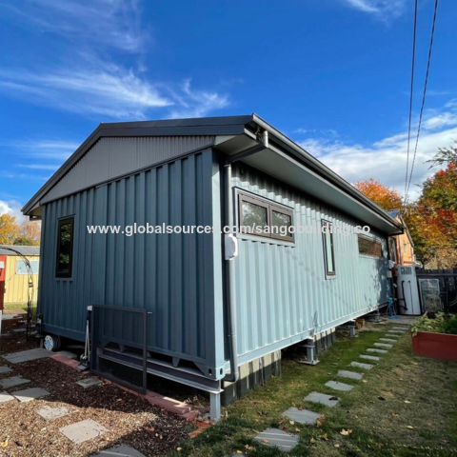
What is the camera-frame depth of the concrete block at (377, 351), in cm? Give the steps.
Edges: (366, 349), (387, 351)
Physical span parallel to the image plane ≈ 38.4 cm
Span in the image = √((387 − 366)² + (351 − 349)²) = 21 px
Focal length ≈ 290 px
Depth = focal length × physical span / span in the image = 290 × 38.4 / 21 = 530.3 cm
